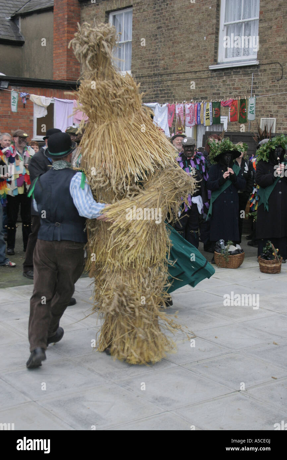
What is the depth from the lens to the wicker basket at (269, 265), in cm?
782.8
